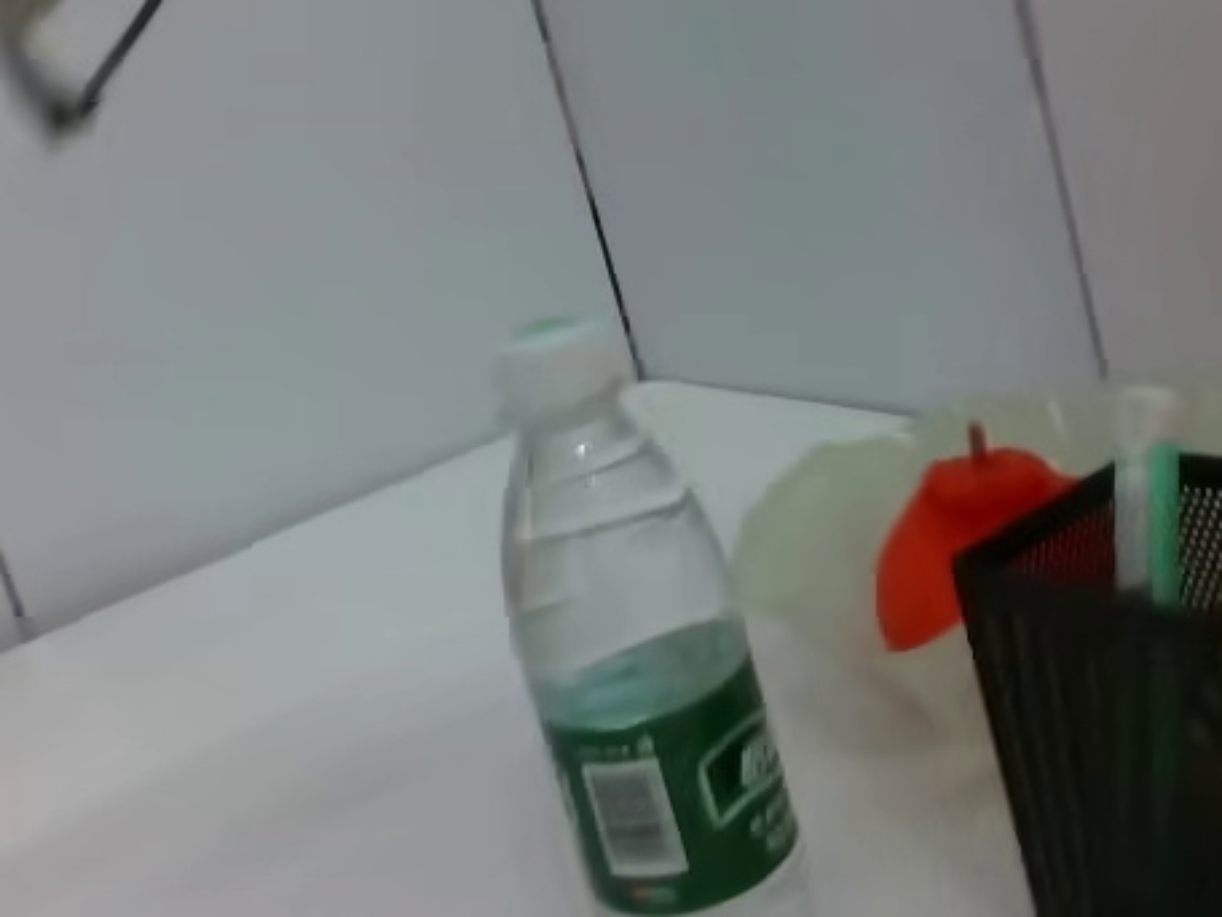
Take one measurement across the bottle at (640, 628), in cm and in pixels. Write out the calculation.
Actual span ≈ 5.7 cm
Edges: (522, 663), (733, 602)
Apparent span = √((733 - 522)² + (663 - 602)²) = 220 px
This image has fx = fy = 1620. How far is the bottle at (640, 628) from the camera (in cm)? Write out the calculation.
Distance from the camera = focal length · actual span / apparent span = 1620 · 5.7 / 220 = 42.0 cm
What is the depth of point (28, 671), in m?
0.832
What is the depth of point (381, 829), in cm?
56.7
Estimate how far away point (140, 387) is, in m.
0.915
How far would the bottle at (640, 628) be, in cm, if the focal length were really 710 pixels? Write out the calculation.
Distance from the camera = focal length · actual span / apparent span = 710 · 5.7 / 220 = 18.4 cm
